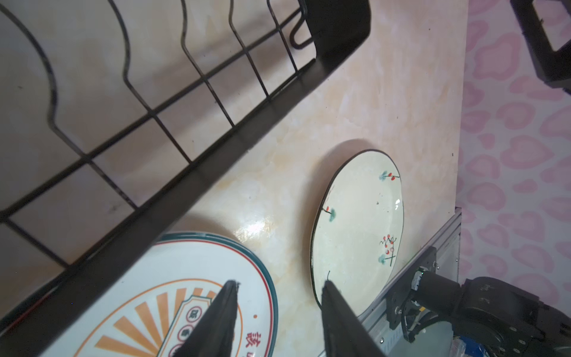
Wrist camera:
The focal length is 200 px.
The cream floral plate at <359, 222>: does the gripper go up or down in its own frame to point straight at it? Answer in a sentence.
It's down.
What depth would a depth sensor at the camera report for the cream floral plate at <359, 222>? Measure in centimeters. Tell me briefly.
Looks like 27.0cm.
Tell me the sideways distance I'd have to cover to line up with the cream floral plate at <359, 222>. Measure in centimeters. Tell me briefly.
10.8cm right, more or less.
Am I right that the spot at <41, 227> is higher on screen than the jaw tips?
Yes.
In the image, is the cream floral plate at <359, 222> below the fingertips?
No.
